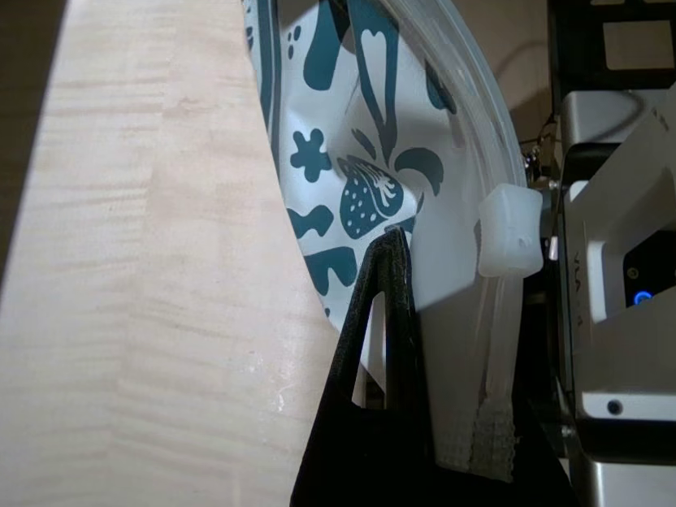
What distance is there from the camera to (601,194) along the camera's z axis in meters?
0.363

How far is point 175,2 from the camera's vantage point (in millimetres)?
354

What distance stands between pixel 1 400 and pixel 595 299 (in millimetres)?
384

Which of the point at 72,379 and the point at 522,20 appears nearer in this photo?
the point at 72,379

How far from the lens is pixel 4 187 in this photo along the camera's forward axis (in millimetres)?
327

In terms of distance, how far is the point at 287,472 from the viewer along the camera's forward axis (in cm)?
27.1

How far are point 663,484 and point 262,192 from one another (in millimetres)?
348

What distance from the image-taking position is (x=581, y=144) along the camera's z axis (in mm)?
443

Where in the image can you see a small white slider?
[509, 231]

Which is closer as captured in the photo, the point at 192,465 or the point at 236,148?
the point at 192,465

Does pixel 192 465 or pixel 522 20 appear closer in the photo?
pixel 192 465

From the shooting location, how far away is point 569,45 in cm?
47.4

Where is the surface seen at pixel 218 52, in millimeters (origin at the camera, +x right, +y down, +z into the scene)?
(-75, -127, 341)

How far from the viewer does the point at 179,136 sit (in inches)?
12.85

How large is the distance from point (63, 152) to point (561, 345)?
0.399 m

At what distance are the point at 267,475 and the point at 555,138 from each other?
0.385 m

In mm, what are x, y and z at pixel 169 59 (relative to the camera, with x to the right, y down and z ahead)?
(-106, -123, 342)

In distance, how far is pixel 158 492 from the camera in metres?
0.272
